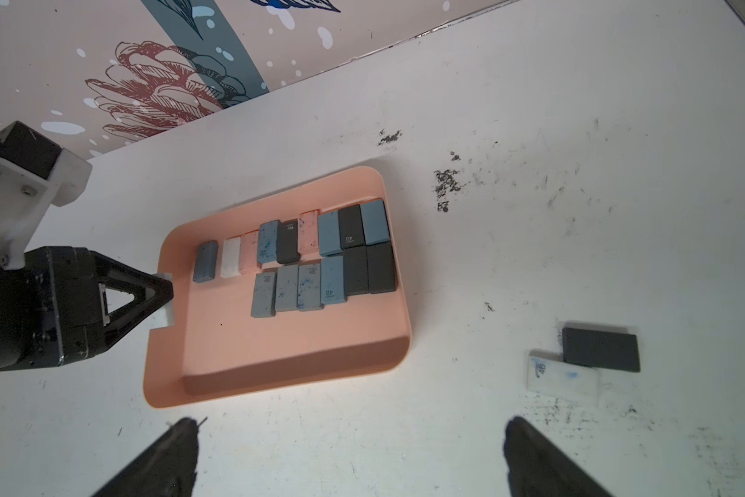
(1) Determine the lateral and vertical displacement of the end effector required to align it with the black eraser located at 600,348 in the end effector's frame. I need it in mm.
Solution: You'd move 184 millimeters to the right and 71 millimeters down.
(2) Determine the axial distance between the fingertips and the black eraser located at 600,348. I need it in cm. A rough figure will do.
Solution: About 12 centimeters, forward only.
